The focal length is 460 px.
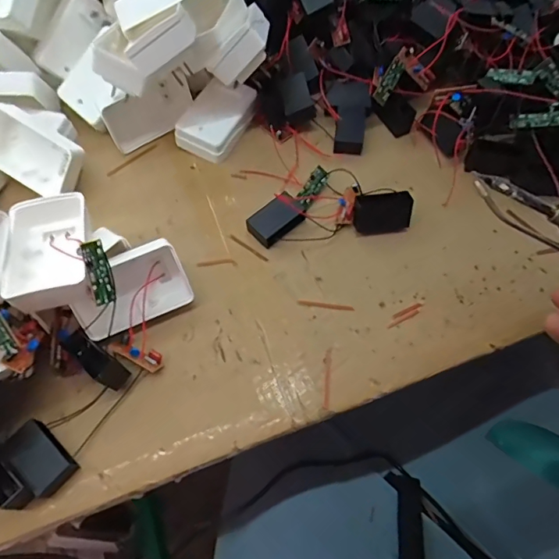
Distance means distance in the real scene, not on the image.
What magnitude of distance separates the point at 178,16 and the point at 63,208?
0.582ft

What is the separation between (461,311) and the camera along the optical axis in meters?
0.39

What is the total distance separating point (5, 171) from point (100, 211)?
94mm

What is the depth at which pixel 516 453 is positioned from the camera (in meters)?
0.29

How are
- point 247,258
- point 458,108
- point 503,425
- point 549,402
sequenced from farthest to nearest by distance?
point 549,402, point 458,108, point 247,258, point 503,425

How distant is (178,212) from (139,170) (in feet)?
0.22

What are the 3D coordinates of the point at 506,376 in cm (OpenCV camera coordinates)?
(29.2, 12.5, 58.7)

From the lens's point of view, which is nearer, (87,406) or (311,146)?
(87,406)

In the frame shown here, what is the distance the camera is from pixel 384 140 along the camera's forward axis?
483 millimetres

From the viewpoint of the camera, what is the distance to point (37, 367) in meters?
0.37

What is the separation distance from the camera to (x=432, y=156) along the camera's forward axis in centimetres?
45.3

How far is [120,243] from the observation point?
1.210 ft

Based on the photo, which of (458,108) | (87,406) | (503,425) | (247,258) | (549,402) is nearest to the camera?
(503,425)

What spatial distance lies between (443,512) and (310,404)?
0.26 m

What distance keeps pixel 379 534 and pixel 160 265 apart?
35.6 centimetres

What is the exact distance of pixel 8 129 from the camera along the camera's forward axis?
0.43 meters

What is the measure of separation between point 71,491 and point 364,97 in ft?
1.43

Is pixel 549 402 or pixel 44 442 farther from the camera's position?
pixel 549 402

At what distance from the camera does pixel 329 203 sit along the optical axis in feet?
1.41

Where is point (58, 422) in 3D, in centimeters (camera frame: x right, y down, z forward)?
(-17.1, 11.1, 35.4)

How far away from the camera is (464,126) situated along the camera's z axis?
16.50 inches

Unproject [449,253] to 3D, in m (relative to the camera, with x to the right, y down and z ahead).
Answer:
(0.154, -0.024, 0.415)

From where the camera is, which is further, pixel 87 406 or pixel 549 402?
pixel 549 402
